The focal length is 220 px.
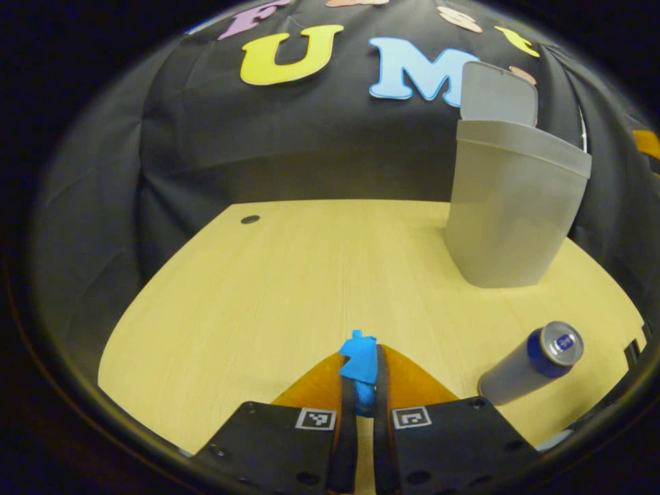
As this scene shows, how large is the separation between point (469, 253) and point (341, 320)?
24.1cm

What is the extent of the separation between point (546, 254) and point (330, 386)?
0.403 meters

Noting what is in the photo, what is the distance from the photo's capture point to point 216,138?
624mm

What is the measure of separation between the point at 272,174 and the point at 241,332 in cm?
59.7

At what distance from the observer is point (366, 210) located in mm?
621

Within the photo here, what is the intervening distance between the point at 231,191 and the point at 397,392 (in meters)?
0.839

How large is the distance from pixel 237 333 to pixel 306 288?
13.7 centimetres

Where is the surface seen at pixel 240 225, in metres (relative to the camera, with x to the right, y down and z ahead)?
(-0.251, -0.069, 0.580)

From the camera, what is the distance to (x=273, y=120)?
23.12 inches

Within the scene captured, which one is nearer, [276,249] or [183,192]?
[276,249]

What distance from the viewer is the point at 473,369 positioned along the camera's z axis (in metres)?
0.181

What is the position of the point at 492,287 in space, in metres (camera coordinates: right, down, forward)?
(0.276, 0.078, 0.296)

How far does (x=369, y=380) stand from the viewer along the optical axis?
8.6cm

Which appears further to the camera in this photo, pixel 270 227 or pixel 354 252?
pixel 270 227

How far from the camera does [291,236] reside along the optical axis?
506 millimetres

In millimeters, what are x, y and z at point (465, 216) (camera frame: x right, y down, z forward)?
(228, -63, 318)

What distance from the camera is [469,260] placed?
312 millimetres

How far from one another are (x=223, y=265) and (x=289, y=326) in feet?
0.744

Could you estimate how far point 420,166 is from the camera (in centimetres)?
62.7

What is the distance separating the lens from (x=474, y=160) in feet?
0.871

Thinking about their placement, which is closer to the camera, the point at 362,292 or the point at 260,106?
the point at 362,292

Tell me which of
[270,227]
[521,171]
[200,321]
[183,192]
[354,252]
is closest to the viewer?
[521,171]

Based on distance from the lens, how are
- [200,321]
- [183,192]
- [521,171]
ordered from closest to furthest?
[521,171]
[200,321]
[183,192]
